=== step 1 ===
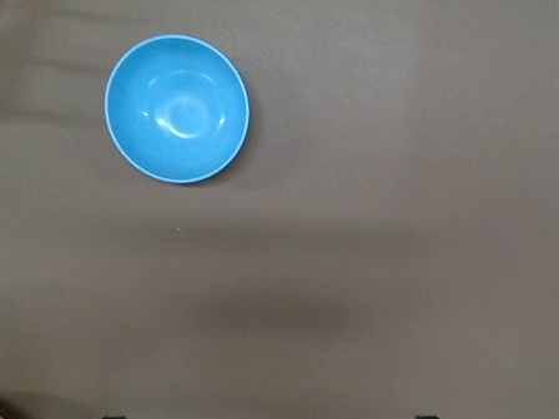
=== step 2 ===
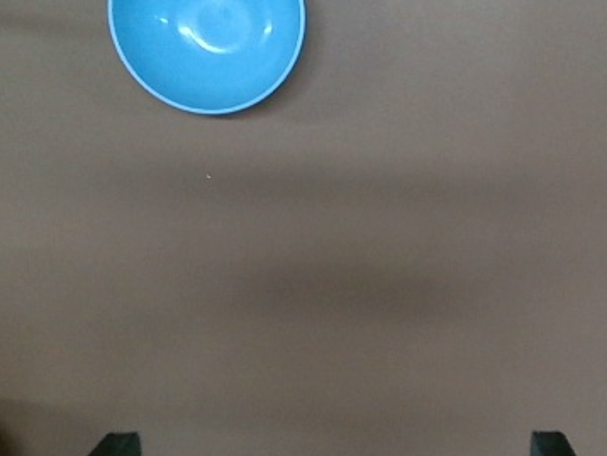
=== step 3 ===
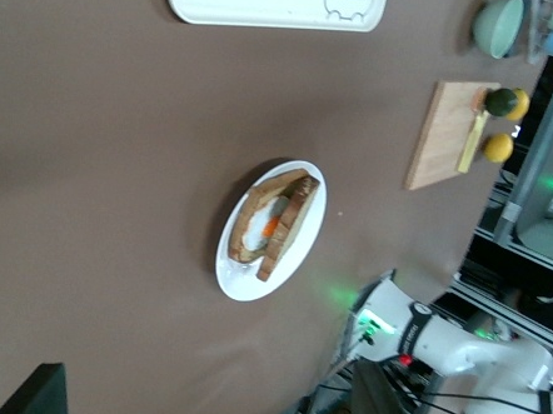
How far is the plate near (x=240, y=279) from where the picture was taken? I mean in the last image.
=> roughly 711 mm
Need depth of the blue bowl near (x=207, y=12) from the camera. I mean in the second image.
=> roughly 497 mm
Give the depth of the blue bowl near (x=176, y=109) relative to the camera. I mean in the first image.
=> roughly 508 mm
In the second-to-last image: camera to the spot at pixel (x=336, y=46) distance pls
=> roughly 502 mm
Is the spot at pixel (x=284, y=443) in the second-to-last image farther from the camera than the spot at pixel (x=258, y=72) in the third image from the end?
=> yes
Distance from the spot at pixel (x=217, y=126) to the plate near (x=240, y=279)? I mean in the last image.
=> roughly 245 mm
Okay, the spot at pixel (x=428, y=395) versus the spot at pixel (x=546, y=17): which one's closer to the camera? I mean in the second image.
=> the spot at pixel (x=546, y=17)
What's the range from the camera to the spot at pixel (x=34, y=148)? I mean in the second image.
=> roughly 545 mm
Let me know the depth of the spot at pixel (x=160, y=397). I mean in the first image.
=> roughly 568 mm
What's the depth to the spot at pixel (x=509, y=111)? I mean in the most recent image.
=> roughly 1173 mm
